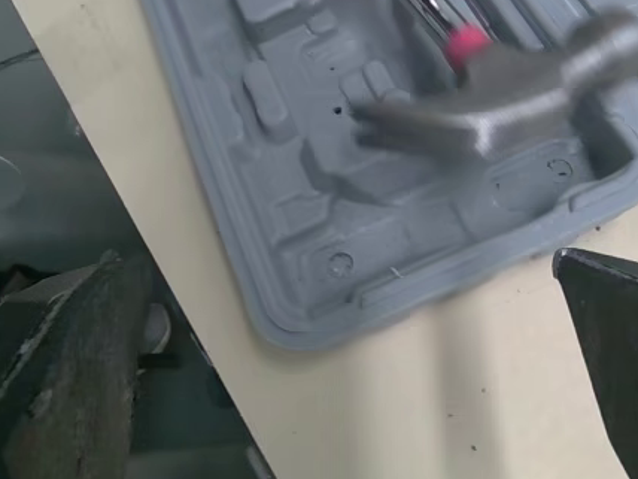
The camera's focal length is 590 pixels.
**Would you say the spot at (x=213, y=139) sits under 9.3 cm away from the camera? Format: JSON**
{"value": false}

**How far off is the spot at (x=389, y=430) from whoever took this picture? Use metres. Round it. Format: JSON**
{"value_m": 0.18}

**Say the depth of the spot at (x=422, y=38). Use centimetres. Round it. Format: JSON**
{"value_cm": 20}

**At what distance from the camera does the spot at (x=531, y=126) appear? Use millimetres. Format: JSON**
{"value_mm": 161}

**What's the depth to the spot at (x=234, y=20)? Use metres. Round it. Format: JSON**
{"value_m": 0.22}

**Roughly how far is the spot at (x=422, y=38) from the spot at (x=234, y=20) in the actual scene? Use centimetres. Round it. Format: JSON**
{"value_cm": 7}

